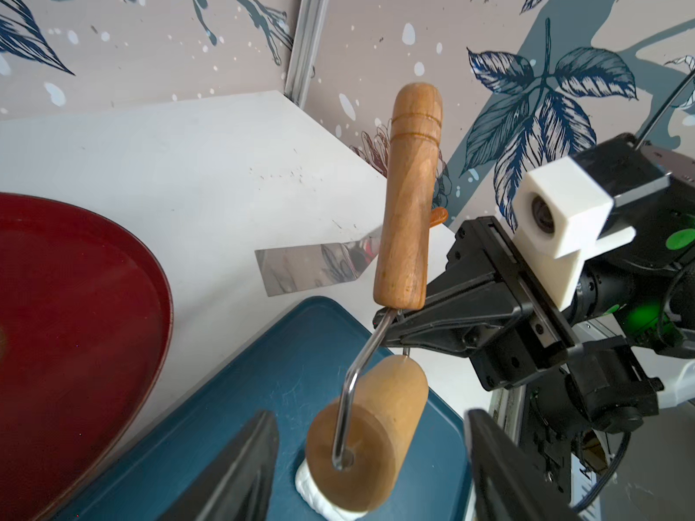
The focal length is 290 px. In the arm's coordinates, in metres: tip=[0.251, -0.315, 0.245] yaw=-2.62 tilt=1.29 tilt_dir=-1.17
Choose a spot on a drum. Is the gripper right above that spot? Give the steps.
Drum: at (368, 438)
Where the gripper would land: (347, 443)
Offset right in the image ≈ 0.007 m
Offset up in the image ≈ 0.002 m
Image right, in the arm's axes = (cos(yaw), sin(yaw)) = (cos(-2.62), sin(-2.62)) = (-0.867, -0.498)
Image up, in the arm's axes = (-sin(yaw), cos(yaw)) = (0.498, -0.867)
Move = offset right × image right + offset up × image up = 0.007 × (-0.867, -0.498) + 0.002 × (0.498, -0.867) = (-0.005, -0.005) m
Target = tip + move = (0.251, -0.315) + (-0.005, -0.005) = (0.246, -0.320) m
Distance to move = √((-0.005)² + (-0.005)²) = 0.007 m
Lined up (within 0.02 m)? 0.007 < 0.02, so yes
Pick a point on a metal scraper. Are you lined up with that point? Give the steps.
Metal scraper: at (315, 270)
Where the gripper would land: (347, 443)
Offset right in the image ≈ 0.003 m
Offset up in the image ≈ 0.258 m
Image right, in the arm's axes = (cos(yaw), sin(yaw)) = (cos(-2.62), sin(-2.62)) = (-0.867, -0.498)
Image up, in the arm's axes = (-sin(yaw), cos(yaw)) = (0.498, -0.867)
Move = offset right × image right + offset up × image up = 0.003 × (-0.867, -0.498) + 0.258 × (0.498, -0.867) = (0.126, -0.225) m
Target = tip + move = (0.251, -0.315) + (0.126, -0.225) = (0.377, -0.540) m
Distance to move = √(0.126² + (-0.225)²) = 0.258 m
Lined up (within 0.02 m)? 0.258 ≥ 0.02, so no
